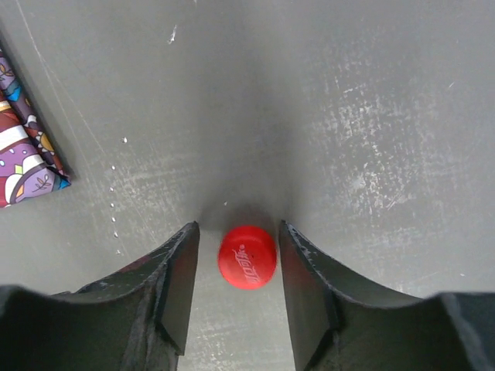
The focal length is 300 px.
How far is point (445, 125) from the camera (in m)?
0.128
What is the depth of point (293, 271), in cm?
11.2
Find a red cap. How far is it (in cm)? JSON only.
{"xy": [248, 251], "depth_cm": 14.1}
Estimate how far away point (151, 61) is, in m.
0.131
